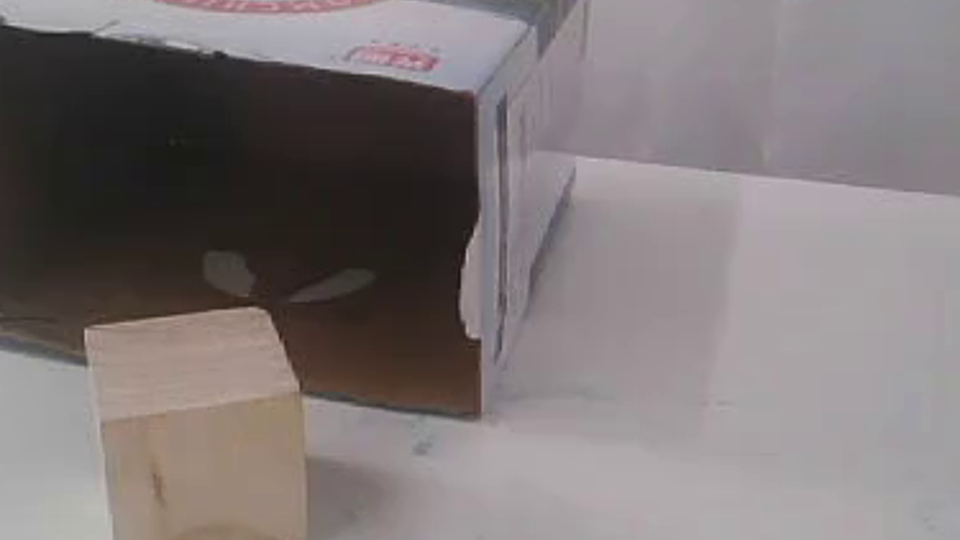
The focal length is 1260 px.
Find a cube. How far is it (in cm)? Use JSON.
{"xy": [200, 410], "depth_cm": 37.4}
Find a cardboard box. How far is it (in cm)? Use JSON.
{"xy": [160, 111], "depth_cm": 45.7}
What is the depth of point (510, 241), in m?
0.486
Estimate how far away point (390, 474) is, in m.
0.447
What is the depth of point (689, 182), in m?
0.684
